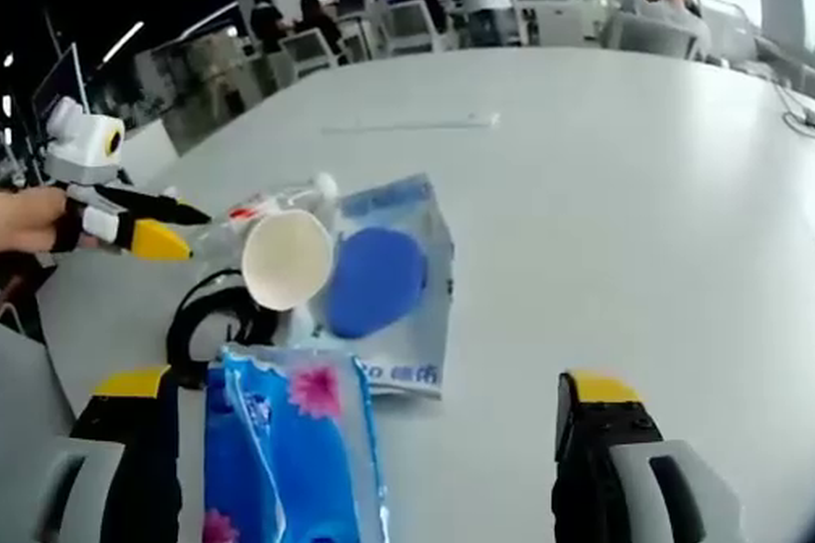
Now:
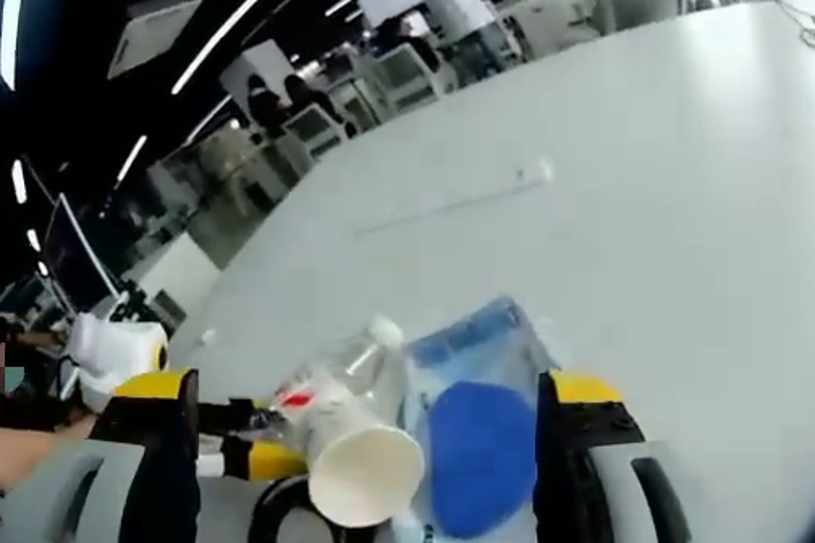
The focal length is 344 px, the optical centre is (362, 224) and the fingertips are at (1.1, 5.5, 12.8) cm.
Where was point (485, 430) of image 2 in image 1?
[383, 262]
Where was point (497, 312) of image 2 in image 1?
[414, 185]
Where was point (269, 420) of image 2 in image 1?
[216, 230]
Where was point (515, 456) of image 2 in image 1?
[400, 284]
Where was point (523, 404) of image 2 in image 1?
[415, 251]
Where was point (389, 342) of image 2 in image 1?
[326, 193]
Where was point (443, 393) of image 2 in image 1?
[357, 233]
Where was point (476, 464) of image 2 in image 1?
[369, 283]
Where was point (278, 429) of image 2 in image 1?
[223, 235]
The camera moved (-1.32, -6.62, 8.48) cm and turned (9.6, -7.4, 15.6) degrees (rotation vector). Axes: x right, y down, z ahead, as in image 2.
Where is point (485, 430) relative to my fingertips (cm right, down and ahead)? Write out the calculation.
In image 1: (383, 262)
Lens distortion: too large to triangulate
Depth by eye ≈ 17.8 cm
Right of the camera ≈ 7.8 cm
Down from the camera ≈ 13.0 cm
From the fingertips = (right, down, depth) − fingertips = (7.8, 13.0, 17.8) − (1.1, 5.5, 12.8) = (6.7, 7.5, 5.0) cm
Between the fingers? no
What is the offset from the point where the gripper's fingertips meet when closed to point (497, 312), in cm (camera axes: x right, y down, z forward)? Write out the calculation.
In image 1: (414, 185)
Lens distortion: too large to triangulate
Depth by eye ≈ 23.1 cm
Right of the camera ≈ 9.8 cm
Down from the camera ≈ 6.4 cm
From the fingertips = (right, down, depth) − fingertips = (9.8, 6.4, 23.1) − (1.1, 5.5, 12.8) = (8.7, 0.9, 10.3) cm
Between the fingers? no
